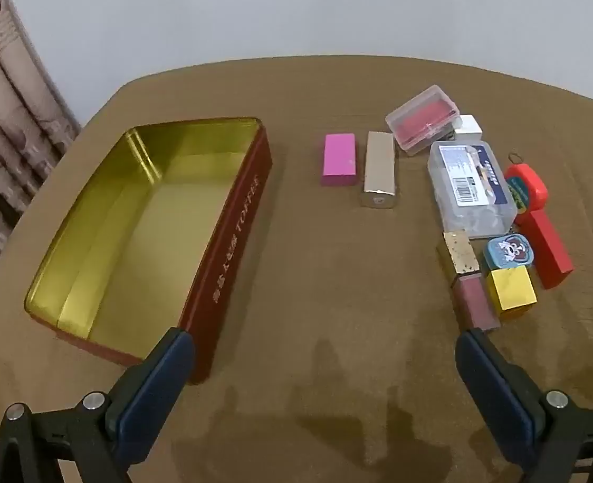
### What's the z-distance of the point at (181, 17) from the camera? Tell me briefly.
That's 42.1 cm.

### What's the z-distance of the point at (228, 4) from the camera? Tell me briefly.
Depth: 40.1 cm.

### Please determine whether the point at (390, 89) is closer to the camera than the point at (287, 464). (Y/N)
N

